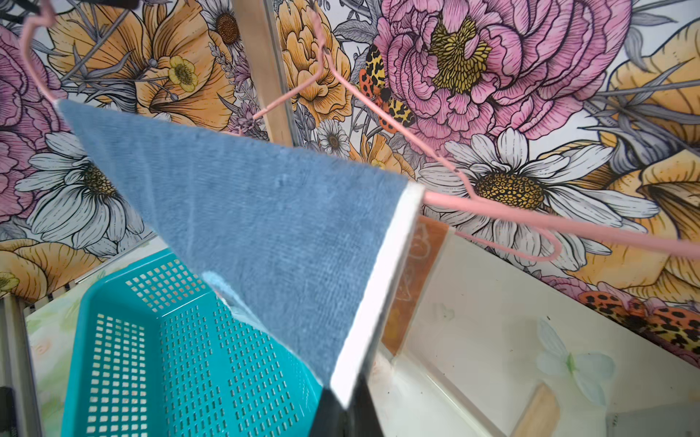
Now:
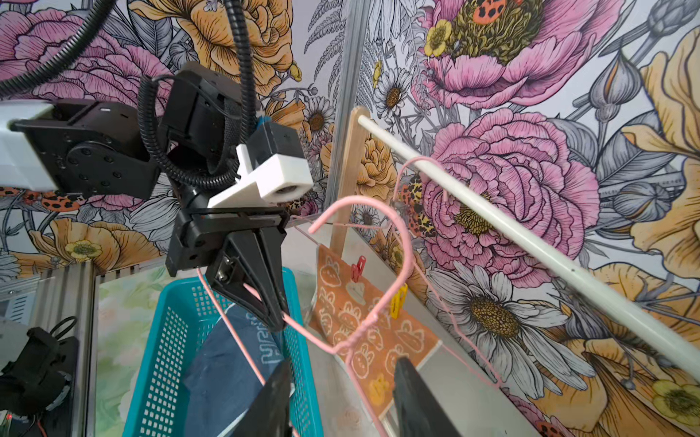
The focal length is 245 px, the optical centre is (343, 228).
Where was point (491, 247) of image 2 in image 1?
[490, 99]
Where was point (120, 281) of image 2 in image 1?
[52, 305]
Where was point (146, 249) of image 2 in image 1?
[78, 260]
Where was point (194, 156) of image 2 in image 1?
out of view
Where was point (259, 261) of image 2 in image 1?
moved
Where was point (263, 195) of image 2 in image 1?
moved
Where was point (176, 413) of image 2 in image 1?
[151, 429]
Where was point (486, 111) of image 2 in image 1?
out of view
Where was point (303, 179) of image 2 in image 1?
moved
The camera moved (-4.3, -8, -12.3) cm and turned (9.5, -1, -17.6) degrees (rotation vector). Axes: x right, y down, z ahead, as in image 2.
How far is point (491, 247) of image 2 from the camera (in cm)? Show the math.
Same point in image 1: (490, 99)
Lens distortion: small, but non-square pixels can throw off triangulation
Depth by eye ~ 51.0 cm
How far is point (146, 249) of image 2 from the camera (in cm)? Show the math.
Same point in image 1: (78, 260)
Lens distortion: small
Without the rotation = (78, 260) rotated by (-9.5, 1, 17.6) degrees = (82, 219)
Parallax in x = 82 - 146 = -64 px
Pixels from centre = 82 - 343 = -261 px
Depth = (focal length * move right - pixels from centre * move ahead) / parallax = (245 * (-4.3) - (-261) * (-12.3)) / (-64) = (-1053.5 - 3210.3) / (-64) = -4263.8 / (-64) = 66.6 cm
